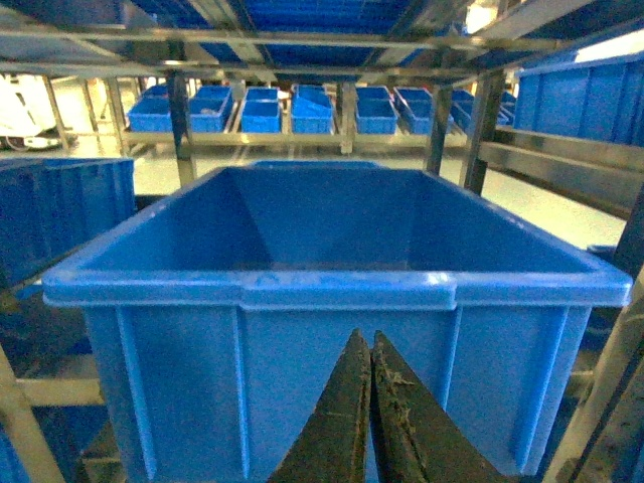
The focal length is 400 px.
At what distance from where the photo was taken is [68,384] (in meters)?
0.41

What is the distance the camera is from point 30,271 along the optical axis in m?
0.64

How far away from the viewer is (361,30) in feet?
2.07

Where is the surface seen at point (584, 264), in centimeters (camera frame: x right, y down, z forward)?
(17.3, 1.0, 27.3)

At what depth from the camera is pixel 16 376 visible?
40.6cm

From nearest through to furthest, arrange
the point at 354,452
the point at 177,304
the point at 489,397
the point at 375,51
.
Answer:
the point at 354,452, the point at 177,304, the point at 489,397, the point at 375,51

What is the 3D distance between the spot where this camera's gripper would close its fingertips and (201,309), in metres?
0.16

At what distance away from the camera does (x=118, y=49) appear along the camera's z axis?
660mm

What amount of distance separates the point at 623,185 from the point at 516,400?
0.47 metres

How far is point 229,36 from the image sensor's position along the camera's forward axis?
1.833ft

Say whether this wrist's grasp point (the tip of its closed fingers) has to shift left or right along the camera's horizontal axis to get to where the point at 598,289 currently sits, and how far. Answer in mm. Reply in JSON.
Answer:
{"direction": "right", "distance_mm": 151}

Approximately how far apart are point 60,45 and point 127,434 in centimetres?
64.2

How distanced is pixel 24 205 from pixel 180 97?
1.502 ft

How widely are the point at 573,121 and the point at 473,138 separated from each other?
20.8 cm

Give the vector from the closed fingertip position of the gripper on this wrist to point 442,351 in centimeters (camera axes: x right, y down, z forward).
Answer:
(6.2, 4.2, 15.4)

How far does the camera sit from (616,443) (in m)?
0.56

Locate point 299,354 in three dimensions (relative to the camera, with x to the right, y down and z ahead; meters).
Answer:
(-0.019, 0.065, 0.250)

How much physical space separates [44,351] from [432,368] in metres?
0.42

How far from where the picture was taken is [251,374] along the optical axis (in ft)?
0.83

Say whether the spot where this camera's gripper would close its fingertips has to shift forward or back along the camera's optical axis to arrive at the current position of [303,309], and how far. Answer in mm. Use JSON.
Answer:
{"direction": "forward", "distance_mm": 137}

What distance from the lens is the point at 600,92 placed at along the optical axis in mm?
788

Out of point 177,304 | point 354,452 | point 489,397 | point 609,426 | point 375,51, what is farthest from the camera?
point 375,51

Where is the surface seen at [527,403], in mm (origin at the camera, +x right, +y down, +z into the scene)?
(137, 106, 279)

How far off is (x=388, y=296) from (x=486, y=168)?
0.89 meters

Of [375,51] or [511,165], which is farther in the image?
[511,165]

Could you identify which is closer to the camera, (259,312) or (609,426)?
(259,312)
